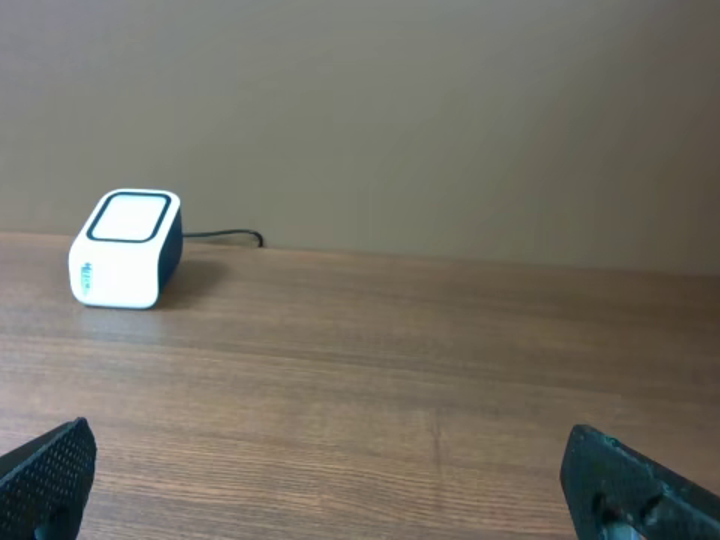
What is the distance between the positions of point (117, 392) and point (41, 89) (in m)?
0.405

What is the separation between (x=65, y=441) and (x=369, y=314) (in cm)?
42.1

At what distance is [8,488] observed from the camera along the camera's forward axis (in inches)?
2.65

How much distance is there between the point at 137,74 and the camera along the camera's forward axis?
1.771ft

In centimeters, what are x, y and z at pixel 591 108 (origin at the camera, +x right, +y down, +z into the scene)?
(25.8, -18.0, 55.8)

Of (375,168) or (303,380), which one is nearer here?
(303,380)

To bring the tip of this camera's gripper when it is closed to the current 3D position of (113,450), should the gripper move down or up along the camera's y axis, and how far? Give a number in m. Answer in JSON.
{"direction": "down", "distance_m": 0.086}

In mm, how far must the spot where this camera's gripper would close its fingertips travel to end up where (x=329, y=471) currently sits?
241

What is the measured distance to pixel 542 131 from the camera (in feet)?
1.867

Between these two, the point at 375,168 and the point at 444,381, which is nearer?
the point at 444,381

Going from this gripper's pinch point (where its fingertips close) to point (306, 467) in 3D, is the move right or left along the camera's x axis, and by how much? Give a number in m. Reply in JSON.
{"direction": "left", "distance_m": 0.029}

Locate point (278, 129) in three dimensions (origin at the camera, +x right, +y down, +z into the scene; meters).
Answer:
(-0.097, -0.165, 0.569)

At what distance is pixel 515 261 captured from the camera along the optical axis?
0.643m

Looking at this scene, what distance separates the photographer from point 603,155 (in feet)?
1.907

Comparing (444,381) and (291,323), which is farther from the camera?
(291,323)

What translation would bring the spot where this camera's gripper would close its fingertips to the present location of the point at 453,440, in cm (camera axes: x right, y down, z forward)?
(7.2, 8.6, 25.5)

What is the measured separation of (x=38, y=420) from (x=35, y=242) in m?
0.353

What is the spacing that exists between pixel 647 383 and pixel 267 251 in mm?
427

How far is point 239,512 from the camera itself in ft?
0.927

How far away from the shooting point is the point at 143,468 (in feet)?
0.995

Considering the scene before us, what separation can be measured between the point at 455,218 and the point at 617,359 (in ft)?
0.801

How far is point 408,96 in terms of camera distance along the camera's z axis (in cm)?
55.3

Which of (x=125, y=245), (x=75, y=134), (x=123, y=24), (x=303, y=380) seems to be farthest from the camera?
(x=75, y=134)

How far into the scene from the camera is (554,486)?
32.1 cm

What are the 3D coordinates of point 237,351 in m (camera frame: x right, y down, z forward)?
(-0.109, 0.072, 0.425)

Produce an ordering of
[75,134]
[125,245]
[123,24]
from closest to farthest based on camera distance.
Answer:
[125,245], [123,24], [75,134]

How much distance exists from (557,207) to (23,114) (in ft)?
2.165
